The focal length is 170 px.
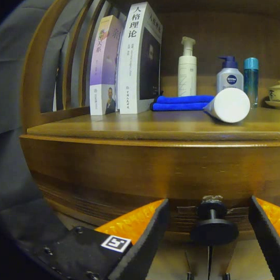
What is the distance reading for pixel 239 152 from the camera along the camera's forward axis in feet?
0.378

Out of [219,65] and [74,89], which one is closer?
[74,89]

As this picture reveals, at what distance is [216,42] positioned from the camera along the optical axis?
37.7 centimetres

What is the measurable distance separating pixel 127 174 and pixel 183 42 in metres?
0.355

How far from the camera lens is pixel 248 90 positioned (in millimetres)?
308

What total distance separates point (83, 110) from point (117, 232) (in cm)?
29.5

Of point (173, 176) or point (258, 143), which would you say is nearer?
point (258, 143)

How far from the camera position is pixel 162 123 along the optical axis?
0.598 ft

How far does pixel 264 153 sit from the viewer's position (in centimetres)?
10.7

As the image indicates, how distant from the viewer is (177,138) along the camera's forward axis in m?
0.139

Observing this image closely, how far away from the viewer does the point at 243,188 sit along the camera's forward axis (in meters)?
0.122

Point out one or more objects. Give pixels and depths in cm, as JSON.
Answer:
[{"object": "round black drawer knob", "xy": [213, 227], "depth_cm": 10.1}, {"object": "folded blue cloth", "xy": [182, 100], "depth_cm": 30.3}]

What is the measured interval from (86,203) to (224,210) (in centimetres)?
16.3

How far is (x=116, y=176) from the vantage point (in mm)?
164

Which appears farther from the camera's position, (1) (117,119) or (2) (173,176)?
(1) (117,119)

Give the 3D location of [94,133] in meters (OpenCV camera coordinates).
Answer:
(-0.048, -0.008, 0.171)

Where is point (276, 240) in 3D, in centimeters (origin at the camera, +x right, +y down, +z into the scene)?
(6.6, 6.9, 5.5)

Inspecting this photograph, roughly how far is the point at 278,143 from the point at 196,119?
106 mm
